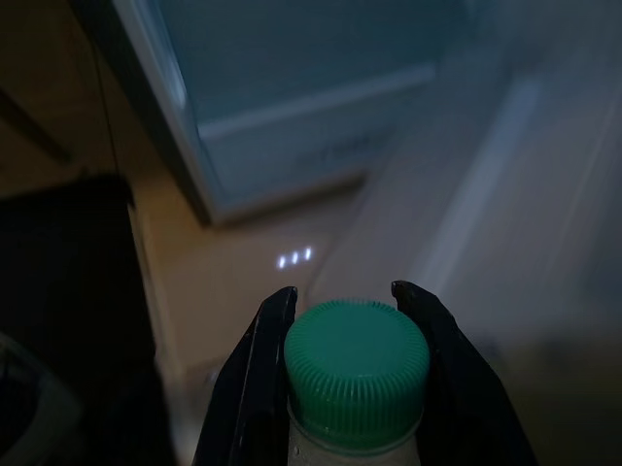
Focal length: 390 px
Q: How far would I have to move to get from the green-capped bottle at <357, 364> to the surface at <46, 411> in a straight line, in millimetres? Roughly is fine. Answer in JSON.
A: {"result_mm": 445}
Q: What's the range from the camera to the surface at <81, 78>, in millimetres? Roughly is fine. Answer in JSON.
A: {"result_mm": 915}
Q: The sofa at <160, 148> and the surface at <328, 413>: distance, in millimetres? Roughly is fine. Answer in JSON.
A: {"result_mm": null}
